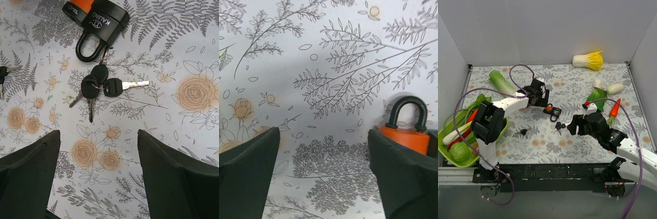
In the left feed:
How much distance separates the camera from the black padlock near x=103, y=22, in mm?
about 246 mm
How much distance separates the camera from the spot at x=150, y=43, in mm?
about 249 mm
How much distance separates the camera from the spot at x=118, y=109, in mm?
about 254 mm
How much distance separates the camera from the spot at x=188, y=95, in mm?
about 228 mm
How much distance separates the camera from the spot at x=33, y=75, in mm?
about 308 mm
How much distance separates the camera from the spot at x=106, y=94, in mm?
about 256 mm
